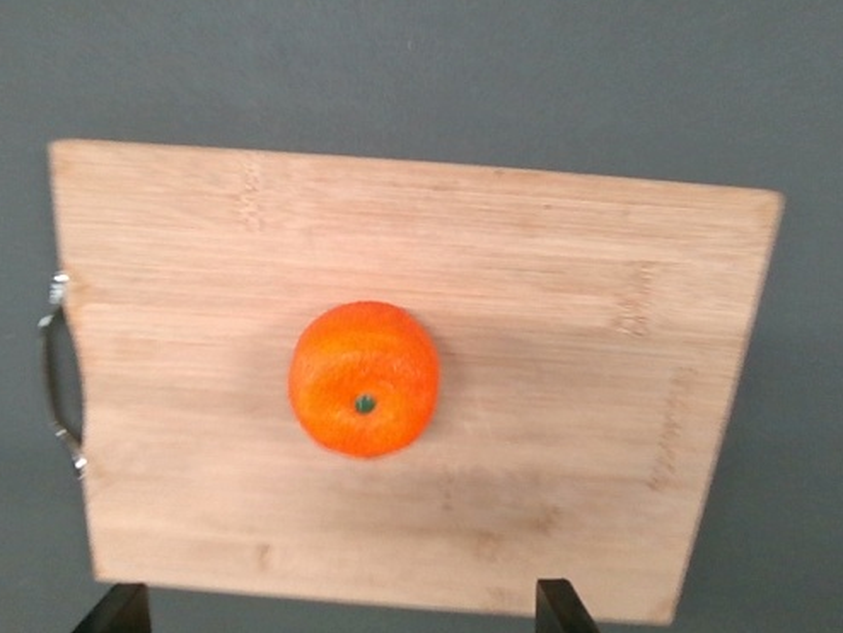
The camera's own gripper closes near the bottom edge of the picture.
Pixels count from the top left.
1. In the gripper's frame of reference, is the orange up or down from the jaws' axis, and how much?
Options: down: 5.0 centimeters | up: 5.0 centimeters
up: 5.0 centimeters
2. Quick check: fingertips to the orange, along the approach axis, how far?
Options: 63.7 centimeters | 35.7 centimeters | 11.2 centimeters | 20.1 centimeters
11.2 centimeters
